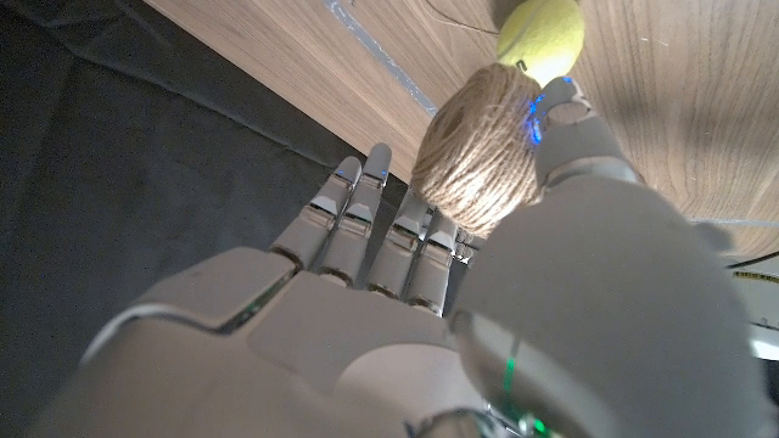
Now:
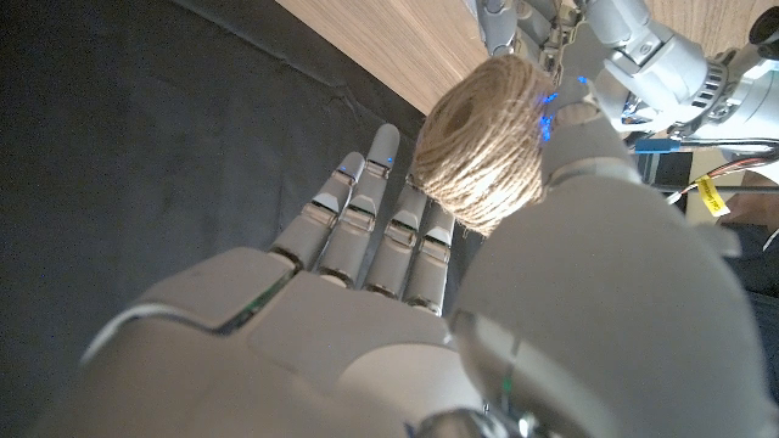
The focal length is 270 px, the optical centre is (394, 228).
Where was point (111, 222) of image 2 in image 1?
[111, 280]
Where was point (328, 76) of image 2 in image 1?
[325, 158]
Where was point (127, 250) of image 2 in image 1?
[119, 305]
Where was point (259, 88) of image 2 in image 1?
[263, 169]
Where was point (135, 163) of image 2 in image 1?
[143, 230]
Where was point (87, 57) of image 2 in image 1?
[122, 146]
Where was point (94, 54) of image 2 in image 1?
[128, 143]
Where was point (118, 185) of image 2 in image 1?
[124, 248]
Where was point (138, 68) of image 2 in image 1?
[161, 154]
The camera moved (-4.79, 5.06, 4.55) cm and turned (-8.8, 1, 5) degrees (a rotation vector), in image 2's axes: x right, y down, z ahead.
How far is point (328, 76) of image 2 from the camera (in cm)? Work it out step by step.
Same point in image 1: (325, 158)
Lens distortion: small, but non-square pixels can throw off triangulation
Depth by eye: about 49.4 cm
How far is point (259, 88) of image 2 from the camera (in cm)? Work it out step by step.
Same point in image 1: (263, 169)
Lens distortion: small, but non-square pixels can throw off triangulation
Depth by eye: about 42.2 cm
